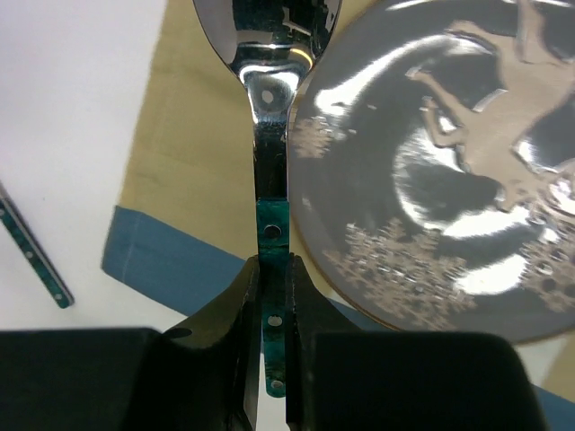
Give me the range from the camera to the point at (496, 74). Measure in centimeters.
19.8 cm
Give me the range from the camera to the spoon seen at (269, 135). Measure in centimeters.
11.6 cm
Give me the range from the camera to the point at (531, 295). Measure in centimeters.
20.3 cm
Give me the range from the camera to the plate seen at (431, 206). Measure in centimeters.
21.6 cm
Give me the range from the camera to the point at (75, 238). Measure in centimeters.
29.9 cm
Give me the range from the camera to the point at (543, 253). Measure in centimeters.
20.1 cm
